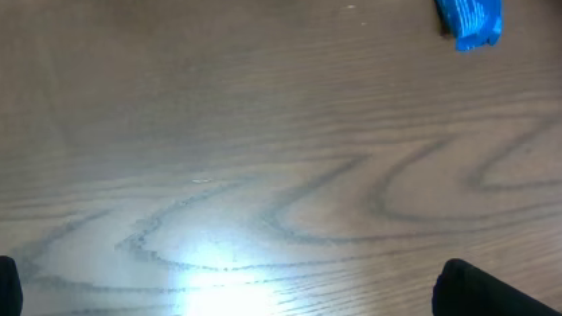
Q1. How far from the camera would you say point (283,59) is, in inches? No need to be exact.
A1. 14

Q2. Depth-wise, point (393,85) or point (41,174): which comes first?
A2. point (41,174)

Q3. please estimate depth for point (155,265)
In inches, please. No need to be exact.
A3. 14

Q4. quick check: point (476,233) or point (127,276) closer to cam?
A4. point (127,276)

